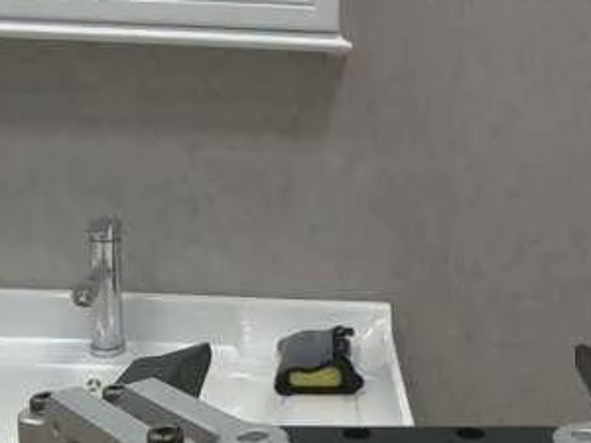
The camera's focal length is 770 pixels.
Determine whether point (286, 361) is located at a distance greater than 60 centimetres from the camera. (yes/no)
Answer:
Yes.
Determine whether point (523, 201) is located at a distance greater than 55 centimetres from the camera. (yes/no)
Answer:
Yes.
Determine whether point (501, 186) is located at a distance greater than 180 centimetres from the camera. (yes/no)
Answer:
No.
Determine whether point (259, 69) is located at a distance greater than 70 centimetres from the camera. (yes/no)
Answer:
Yes.
